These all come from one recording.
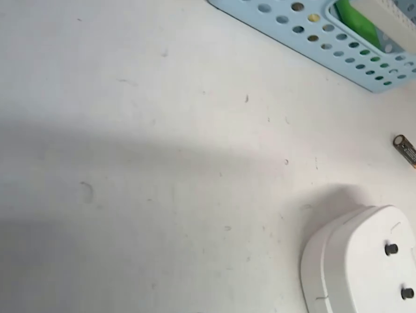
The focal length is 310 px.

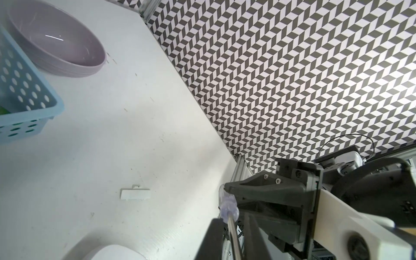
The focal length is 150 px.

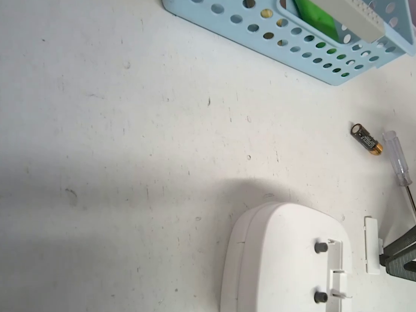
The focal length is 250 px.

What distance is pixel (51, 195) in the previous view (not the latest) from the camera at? 20.8 centimeters
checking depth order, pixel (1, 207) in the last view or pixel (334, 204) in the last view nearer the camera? pixel (1, 207) in the last view
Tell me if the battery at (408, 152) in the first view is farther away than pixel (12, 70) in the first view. yes
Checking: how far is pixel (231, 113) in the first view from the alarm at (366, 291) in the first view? 13.1 centimeters
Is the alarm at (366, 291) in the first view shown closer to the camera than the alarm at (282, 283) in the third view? no
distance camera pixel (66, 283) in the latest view 12.6 centimeters
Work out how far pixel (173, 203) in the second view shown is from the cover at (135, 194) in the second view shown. 9.6 centimeters
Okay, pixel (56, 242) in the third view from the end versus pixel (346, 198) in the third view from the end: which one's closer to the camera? pixel (56, 242) in the third view from the end
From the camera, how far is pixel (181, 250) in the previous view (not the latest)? 32.7 centimeters
